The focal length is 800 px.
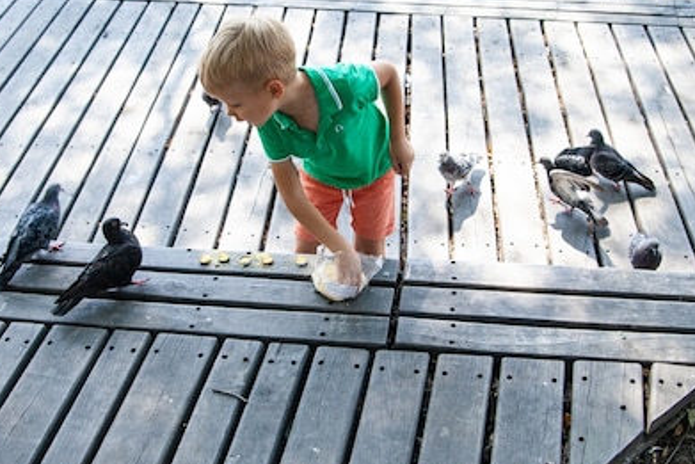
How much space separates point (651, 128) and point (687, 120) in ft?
0.77

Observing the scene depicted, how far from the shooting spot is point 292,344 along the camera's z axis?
333 cm

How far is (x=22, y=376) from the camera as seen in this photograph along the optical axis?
129 inches

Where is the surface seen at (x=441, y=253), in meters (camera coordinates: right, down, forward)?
(0.45, 0.10, 3.83)

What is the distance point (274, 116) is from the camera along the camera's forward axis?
9.32 ft

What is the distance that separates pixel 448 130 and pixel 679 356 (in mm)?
1971

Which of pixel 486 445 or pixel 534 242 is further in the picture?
pixel 534 242

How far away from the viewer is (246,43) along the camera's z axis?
8.31 ft

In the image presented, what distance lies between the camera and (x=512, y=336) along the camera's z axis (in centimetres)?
329

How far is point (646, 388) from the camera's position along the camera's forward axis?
10.2ft

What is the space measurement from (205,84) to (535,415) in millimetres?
1705

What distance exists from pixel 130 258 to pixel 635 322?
2.16 m

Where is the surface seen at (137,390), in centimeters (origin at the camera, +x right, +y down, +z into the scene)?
(-83, 63, 320)

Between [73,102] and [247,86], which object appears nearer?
[247,86]

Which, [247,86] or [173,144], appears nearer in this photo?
[247,86]

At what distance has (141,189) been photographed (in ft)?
14.1

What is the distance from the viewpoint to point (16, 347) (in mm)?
3395

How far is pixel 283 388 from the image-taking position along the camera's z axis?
316cm

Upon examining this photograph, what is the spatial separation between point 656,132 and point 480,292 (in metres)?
1.77

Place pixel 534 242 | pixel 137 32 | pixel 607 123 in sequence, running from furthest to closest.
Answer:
pixel 137 32 → pixel 607 123 → pixel 534 242

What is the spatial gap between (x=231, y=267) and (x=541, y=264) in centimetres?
141

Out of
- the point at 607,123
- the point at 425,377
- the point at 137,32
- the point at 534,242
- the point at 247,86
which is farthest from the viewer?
the point at 137,32

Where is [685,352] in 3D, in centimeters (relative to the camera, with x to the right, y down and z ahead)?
(133, 48, 318)
